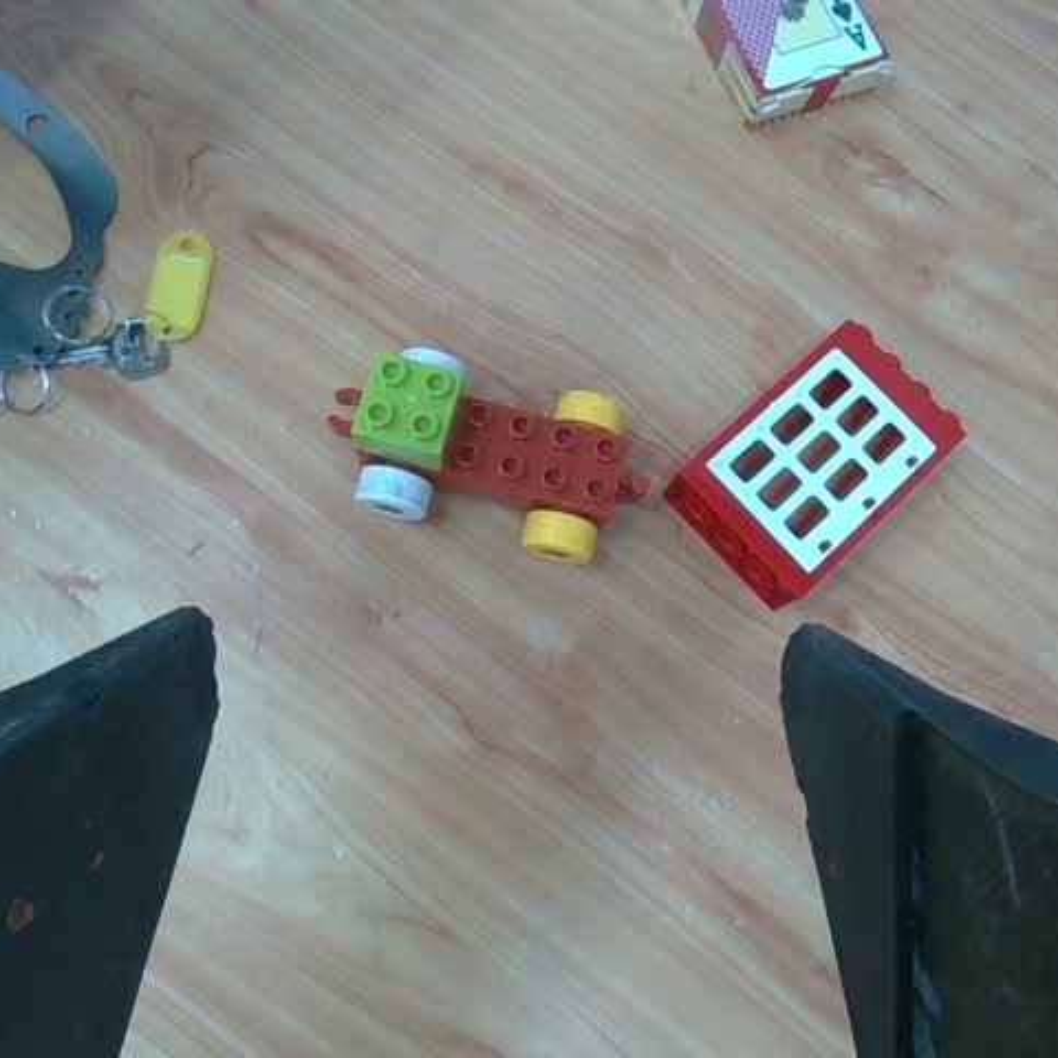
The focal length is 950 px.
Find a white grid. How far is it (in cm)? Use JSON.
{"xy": [845, 512], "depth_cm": 34.5}
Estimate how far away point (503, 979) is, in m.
0.328
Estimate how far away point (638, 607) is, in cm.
36.4
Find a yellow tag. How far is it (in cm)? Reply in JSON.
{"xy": [184, 254], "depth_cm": 38.1}
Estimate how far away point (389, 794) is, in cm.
34.0
